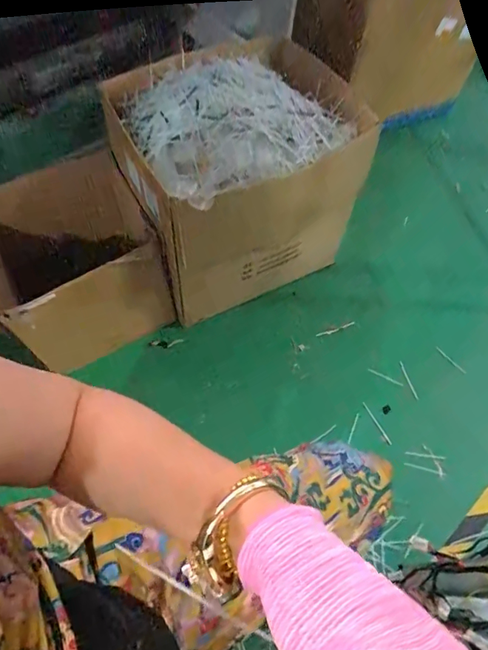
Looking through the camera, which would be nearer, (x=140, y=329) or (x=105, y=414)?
(x=105, y=414)

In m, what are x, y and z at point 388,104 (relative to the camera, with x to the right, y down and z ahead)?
(0.486, -0.744, 1.505)

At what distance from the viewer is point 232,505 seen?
8.91 inches

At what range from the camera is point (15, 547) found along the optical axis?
31.8 centimetres

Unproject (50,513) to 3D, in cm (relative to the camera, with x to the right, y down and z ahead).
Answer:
(-19.8, 19.3, 45.6)

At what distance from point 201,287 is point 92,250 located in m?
0.327

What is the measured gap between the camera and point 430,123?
1.557 meters

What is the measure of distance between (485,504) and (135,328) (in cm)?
94.4

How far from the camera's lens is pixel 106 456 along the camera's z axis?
30.0 cm

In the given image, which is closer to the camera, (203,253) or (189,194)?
(189,194)

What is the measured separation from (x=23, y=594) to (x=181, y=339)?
2.863ft

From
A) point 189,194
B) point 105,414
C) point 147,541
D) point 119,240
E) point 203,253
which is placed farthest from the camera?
point 119,240

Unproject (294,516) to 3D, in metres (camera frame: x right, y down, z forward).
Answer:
(0.024, 0.091, 0.213)

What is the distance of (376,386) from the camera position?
1.150 m

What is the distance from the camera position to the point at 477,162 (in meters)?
1.580

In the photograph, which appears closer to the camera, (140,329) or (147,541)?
(147,541)

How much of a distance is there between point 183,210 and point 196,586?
733 millimetres

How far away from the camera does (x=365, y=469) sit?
1.802 ft

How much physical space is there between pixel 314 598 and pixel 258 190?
2.731ft

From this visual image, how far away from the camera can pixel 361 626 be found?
0.553 ft

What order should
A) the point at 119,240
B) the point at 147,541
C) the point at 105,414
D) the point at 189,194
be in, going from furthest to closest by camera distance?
1. the point at 119,240
2. the point at 189,194
3. the point at 147,541
4. the point at 105,414

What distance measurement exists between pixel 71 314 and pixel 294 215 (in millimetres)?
560

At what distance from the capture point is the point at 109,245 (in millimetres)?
1150
